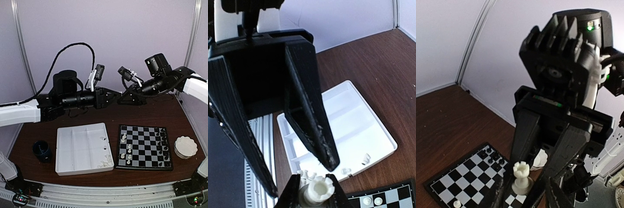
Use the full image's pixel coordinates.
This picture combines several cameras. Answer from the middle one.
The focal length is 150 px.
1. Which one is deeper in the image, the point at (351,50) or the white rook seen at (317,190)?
the point at (351,50)
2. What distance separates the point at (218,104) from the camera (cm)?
~6.1 centimeters
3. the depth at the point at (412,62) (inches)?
~18.6 inches
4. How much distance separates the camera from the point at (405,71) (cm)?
~46.3 centimeters
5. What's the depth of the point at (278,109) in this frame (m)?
~0.131 meters
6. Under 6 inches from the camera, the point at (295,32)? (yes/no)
yes
